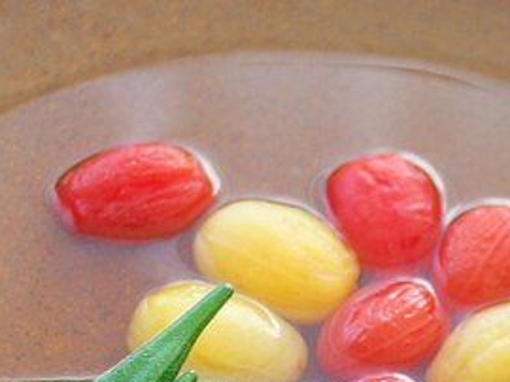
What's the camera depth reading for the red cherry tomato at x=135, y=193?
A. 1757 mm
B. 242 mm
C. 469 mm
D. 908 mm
C
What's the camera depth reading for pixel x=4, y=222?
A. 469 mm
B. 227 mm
A
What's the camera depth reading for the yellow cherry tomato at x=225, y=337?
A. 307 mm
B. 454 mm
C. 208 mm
B
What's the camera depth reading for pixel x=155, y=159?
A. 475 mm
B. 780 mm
A
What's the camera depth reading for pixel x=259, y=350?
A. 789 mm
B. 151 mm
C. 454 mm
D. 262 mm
C
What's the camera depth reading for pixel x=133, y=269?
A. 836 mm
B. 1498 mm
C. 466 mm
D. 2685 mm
C
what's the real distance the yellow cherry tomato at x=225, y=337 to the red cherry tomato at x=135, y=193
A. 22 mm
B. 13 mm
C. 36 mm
C
